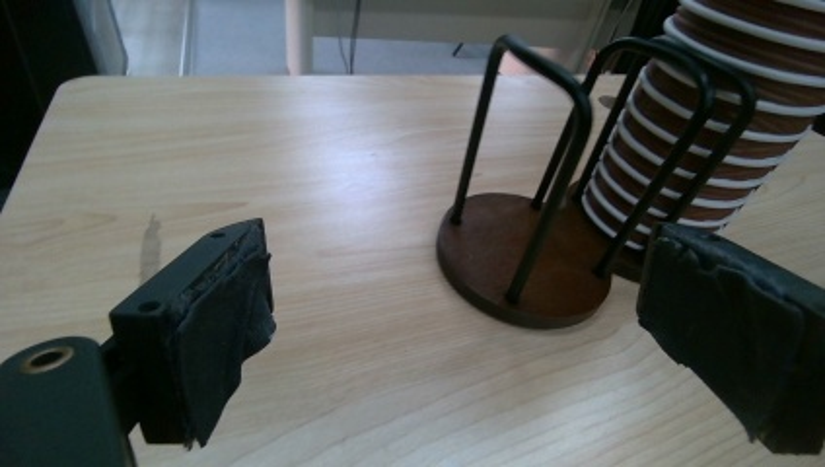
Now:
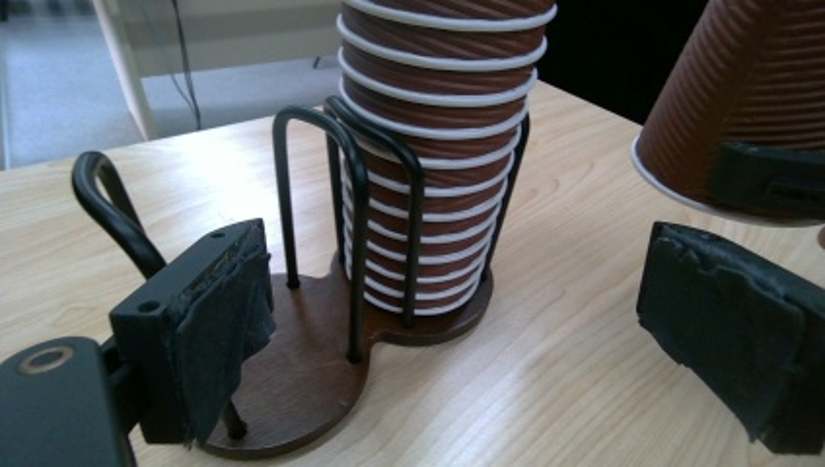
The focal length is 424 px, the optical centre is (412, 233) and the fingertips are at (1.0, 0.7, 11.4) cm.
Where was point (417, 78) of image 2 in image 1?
[785, 18]
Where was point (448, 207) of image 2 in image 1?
[748, 152]
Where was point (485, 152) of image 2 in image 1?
[810, 105]
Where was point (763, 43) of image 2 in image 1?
out of view
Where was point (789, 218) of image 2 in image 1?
out of view
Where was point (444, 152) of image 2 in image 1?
[777, 96]
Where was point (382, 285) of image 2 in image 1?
[618, 210]
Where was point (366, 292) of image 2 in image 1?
[594, 214]
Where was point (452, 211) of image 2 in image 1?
[748, 157]
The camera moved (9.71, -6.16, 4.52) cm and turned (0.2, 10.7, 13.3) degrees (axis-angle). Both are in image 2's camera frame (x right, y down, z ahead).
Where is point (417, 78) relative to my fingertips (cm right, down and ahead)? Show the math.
In image 1: (785, 18)
Lens distortion: small
Without the rotation = (785, 18) rotated by (-0.2, -10.7, -13.3) degrees = (614, -17)
Parallax in x = 614 - 417 = 197 px
Pixels from centre = 614 - 412 = 202 px
Depth = (focal length · move right - pixels from centre · move ahead) / parallax = (424 · 9.71 - 202 · 4.52) / 197 = (4117.04 - 913.04) / 197 = 3204 / 197 = 16.3 cm
Right of the camera = (x - centre x) · depth / focal length = (417 - 412) · 16.3 / 424 = 0.2 cm
Down from the camera = (y - centre y) · depth / focal length = (78 - 233) · 16.3 / 424 = -6.0 cm
Offset = (right, down, depth) - fingertips = (0.2, -6.0, 16.3) - (1.0, 0.7, 11.4) = (-0.8, -6.7, 4.9) cm
Is that point where the fingertips would close? no
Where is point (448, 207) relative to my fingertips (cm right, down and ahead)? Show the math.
In image 1: (748, 152)
Lens distortion: small
Without the rotation = (748, 152) rotated by (-0.2, -10.7, -13.3) degrees = (612, 104)
Parallax in x = 612 - 448 = 164 px
Pixels from centre = 612 - 412 = 200 px
Depth = (focal length · move right - pixels from centre · move ahead) / parallax = (424 · 9.71 - 200 · 4.52) / 164 = (4117.04 - 904) / 164 = 3213.04 / 164 = 19.6 cm
Right of the camera = (x - centre x) · depth / focal length = (448 - 412) · 19.6 / 424 = 1.7 cm
Down from the camera = (y - centre y) · depth / focal length = (207 - 233) · 19.6 / 424 = -1.2 cm
Offset = (right, down, depth) - fingertips = (1.7, -1.2, 19.6) - (1.0, 0.7, 11.4) = (0.7, -1.9, 8.2) cm
Is that point where the fingertips would close? no
